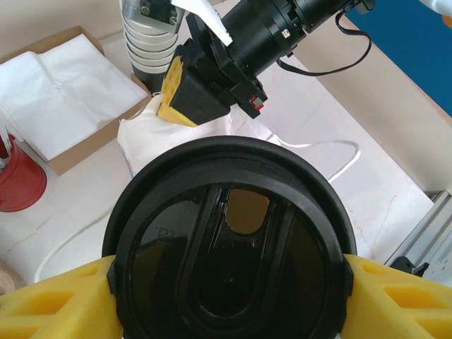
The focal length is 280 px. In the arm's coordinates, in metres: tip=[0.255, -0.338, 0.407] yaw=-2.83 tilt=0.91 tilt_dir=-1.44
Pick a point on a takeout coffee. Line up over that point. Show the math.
Takeout coffee: at (229, 261)
Going straight down, the gripper lands at: (231, 272)
Gap right in the image: about -0.001 m
Gap up in the image: about 0.003 m
Image right, in the arm's axes = (cos(yaw), sin(yaw)) = (cos(-2.83), sin(-2.83)) = (-0.952, -0.307)
Image up, in the arm's axes = (-sin(yaw), cos(yaw)) = (0.307, -0.952)
Move = gap right * image right + gap up * image up = -0.001 * (-0.952, -0.307) + 0.003 * (0.307, -0.952) = (0.002, -0.003) m
New position = tip + move = (0.255, -0.338) + (0.002, -0.003) = (0.257, -0.341) m
Distance to move = sqrt(0.002^2 + (-0.003)^2) = 0.004 m
Lined up before moving (within 0.02 m)? 0.004 < 0.02, so yes
